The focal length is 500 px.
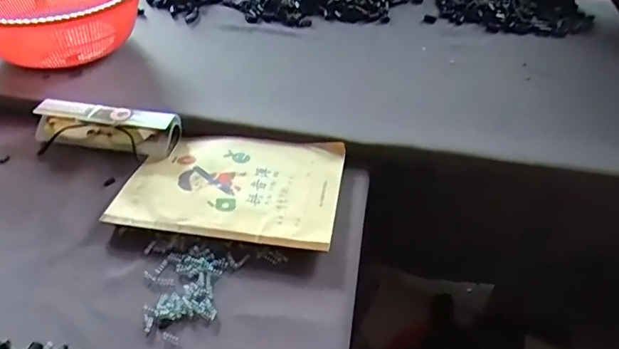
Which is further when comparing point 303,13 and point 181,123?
point 303,13

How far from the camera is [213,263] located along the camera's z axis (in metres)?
0.432

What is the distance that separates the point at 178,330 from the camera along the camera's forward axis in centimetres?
38.7

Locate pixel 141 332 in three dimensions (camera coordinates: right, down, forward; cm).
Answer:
(-13.0, 12.2, 38.3)

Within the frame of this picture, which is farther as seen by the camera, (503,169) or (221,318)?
(503,169)

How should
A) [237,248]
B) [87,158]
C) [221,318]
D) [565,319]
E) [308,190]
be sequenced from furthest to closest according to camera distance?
1. [565,319]
2. [87,158]
3. [308,190]
4. [237,248]
5. [221,318]

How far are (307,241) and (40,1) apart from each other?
2.130 feet

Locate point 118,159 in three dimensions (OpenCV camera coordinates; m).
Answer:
(-0.205, -0.016, 0.533)

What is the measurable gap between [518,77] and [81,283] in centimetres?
58.8

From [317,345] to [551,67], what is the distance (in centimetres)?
53.6

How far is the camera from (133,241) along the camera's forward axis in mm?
449

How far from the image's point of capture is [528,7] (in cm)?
79.8

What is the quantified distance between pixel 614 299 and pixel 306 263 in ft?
1.529

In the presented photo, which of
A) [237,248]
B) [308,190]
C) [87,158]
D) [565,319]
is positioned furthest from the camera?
[565,319]

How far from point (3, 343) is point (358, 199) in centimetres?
32.6

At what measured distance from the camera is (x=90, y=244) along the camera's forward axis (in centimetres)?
44.6

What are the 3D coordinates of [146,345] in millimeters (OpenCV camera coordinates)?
(-123, 129, 377)

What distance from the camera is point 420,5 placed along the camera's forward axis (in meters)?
0.804

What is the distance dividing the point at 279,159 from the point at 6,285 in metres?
0.266

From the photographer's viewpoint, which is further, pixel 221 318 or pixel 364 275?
pixel 364 275

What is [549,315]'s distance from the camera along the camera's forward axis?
2.388 feet

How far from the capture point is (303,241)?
438 mm

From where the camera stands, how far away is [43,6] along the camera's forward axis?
2.609 ft
